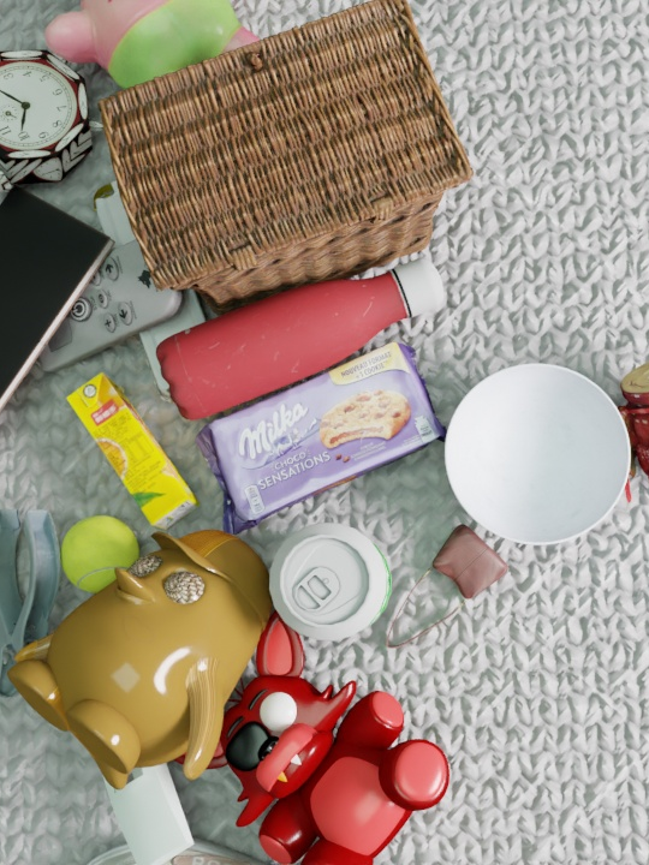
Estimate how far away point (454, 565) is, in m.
0.907
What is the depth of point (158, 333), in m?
0.960
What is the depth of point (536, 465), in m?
0.865
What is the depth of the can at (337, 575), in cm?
87.1
